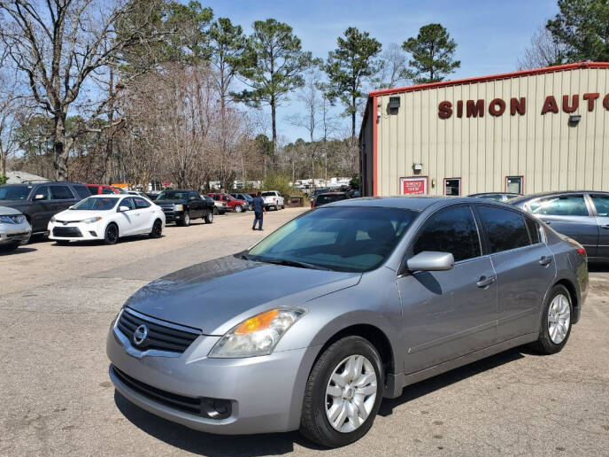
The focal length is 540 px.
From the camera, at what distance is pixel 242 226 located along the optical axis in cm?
2529

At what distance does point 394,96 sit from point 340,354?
20.0 meters

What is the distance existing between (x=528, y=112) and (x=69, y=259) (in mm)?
17490

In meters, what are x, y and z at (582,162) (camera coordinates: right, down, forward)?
(10.76, -2.54, 21.24)

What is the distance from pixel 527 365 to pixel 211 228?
1944 centimetres

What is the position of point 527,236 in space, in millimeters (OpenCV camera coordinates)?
(2108, 72, 5182)

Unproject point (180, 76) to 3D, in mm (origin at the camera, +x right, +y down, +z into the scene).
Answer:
(-8820, -10753, 38320)

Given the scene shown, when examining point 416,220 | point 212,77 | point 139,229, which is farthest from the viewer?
point 212,77

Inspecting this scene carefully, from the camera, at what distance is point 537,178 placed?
844 inches

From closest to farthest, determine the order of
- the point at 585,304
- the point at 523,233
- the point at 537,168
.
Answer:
the point at 523,233
the point at 585,304
the point at 537,168

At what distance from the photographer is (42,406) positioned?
3.96 metres

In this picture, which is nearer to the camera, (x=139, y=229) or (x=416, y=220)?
(x=416, y=220)

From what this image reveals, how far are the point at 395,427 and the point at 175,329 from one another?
5.41 ft

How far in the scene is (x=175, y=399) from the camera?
10.4ft

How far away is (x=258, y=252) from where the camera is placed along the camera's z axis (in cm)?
471

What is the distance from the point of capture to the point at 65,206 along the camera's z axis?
1713 centimetres

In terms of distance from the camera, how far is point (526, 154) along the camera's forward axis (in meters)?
21.5

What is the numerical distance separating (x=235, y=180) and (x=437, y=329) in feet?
175

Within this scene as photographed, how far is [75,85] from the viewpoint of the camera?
30187 millimetres

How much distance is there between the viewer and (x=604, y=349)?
5573mm

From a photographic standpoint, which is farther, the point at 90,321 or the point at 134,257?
the point at 134,257

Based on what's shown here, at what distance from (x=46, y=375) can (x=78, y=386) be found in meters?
0.45

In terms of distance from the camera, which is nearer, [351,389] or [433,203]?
[351,389]
